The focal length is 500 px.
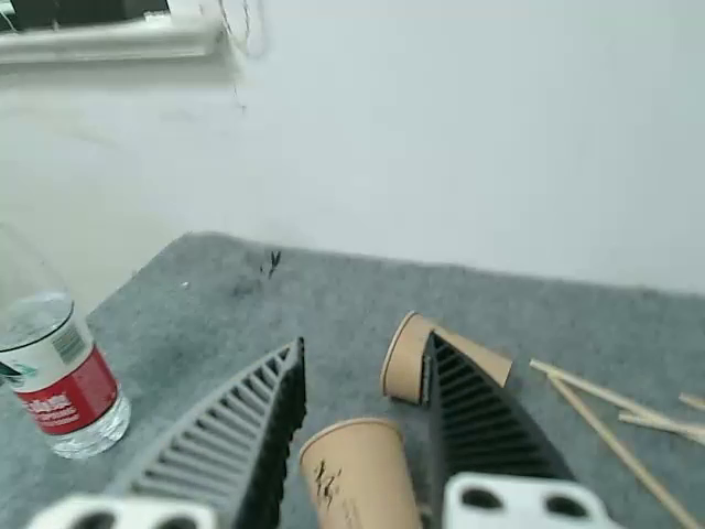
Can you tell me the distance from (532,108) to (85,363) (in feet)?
1.450

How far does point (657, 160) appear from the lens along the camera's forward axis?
461 mm

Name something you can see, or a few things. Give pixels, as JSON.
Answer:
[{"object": "clear plastic bottle", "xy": [50, 376]}]

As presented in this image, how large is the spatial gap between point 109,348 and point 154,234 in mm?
332

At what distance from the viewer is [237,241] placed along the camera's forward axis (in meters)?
0.615

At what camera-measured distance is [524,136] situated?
493 mm

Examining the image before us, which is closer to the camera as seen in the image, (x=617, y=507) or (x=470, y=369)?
(x=470, y=369)

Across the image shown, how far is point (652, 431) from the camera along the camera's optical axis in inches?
15.72

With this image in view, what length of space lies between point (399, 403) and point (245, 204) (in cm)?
36.6

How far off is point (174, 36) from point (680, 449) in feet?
2.056

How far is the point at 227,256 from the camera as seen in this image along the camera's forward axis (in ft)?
1.948

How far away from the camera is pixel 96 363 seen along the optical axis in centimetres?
38.1

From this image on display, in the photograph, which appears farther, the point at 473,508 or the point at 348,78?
the point at 348,78

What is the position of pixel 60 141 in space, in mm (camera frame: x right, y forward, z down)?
(-417, 746, -172)

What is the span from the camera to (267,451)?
0.094 m

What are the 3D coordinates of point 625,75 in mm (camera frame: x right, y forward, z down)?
(245, 434, -158)

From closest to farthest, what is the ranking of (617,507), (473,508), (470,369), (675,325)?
(473,508), (470,369), (617,507), (675,325)

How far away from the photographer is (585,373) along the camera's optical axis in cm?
44.3
